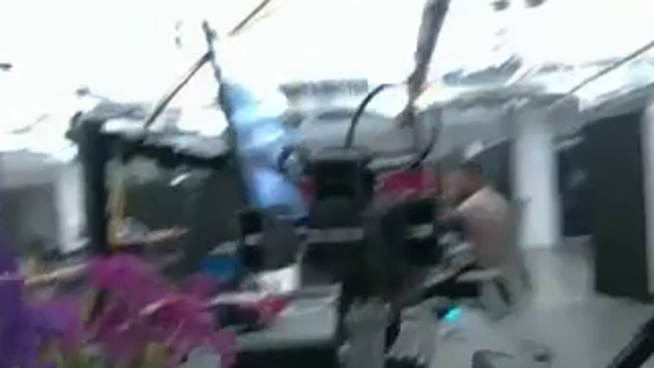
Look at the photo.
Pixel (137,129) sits 1.20 m from the camera.
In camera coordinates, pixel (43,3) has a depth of 4.09 m.
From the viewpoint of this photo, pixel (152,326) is 0.56 m away.
